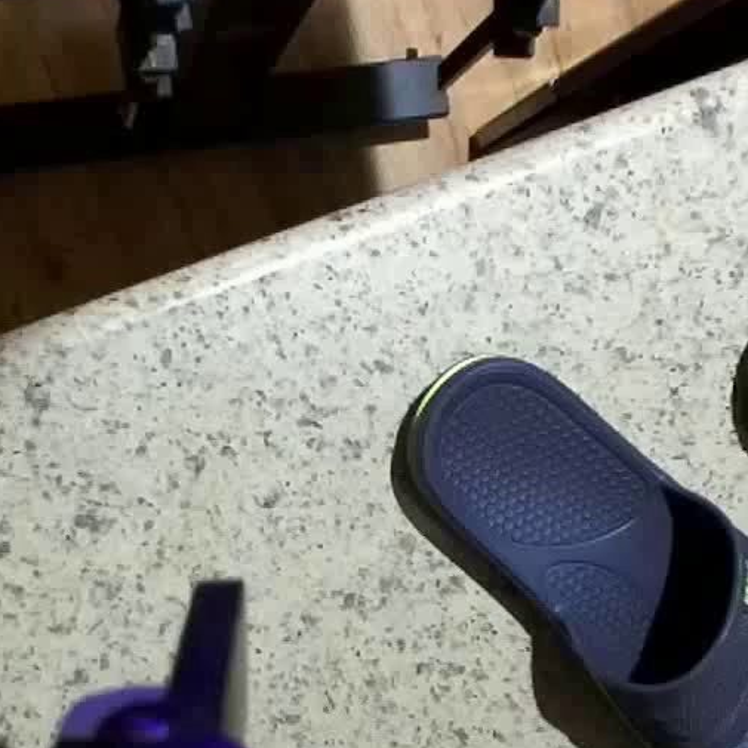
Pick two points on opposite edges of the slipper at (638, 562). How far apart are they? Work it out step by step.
Actual span ≈ 9.2 cm
Edge pixels: (562, 634), (705, 501)
Span in pixels = √((705 - 562)² + (634 - 501)²) = 195 px
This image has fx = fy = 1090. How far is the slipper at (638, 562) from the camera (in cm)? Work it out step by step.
Depth = focal length · actual span / span in pixels = 1090 · 9.2 / 195 = 51.4 cm
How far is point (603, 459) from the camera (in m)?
0.51
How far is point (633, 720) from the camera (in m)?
0.51
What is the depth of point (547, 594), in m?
0.52
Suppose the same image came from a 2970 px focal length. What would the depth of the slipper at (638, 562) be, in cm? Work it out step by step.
Depth = focal length · actual span / span in pixels = 2970 · 9.2 / 195 = 140.1 cm
